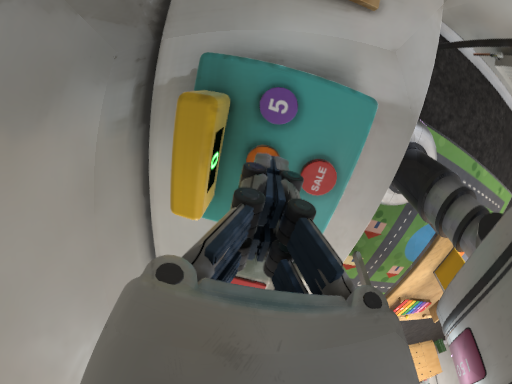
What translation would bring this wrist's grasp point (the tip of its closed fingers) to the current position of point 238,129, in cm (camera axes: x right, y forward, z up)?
(-2.4, 5.2, 6.4)

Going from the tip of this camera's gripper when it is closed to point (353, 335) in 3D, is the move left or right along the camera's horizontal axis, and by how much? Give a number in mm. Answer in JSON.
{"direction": "right", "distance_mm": 19}

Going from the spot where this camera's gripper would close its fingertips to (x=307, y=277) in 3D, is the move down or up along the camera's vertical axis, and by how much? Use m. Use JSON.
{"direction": "down", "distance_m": 0.034}

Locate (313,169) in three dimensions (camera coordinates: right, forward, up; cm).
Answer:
(5.9, 20.4, 2.3)

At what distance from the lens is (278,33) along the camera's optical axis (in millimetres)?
214

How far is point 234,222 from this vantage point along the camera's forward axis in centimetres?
7.6

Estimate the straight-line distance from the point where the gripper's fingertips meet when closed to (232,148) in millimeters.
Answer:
84

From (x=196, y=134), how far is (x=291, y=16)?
0.21 meters

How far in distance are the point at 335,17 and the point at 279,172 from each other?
0.806 feet

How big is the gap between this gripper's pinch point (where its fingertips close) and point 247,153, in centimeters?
7.7

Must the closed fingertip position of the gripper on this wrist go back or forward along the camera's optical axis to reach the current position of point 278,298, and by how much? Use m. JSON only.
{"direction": "back", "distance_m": 0.096}

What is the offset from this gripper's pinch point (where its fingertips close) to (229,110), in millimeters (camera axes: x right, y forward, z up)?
(-33, 44, 82)

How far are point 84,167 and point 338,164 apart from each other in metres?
0.30

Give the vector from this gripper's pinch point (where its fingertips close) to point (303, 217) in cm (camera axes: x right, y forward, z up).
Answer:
(1.5, -5.9, -1.0)

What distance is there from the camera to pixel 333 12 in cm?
18.8

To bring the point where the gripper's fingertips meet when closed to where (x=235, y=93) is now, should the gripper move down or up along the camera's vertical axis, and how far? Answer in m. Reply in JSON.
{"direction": "up", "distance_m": 0.096}

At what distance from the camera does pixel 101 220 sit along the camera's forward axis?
9.86 inches

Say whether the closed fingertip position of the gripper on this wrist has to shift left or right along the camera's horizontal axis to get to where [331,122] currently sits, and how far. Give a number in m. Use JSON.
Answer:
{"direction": "right", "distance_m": 0.068}

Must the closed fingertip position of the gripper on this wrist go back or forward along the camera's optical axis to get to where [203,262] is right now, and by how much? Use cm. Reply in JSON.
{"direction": "back", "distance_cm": 8.7}

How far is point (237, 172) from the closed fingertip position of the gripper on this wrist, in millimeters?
83
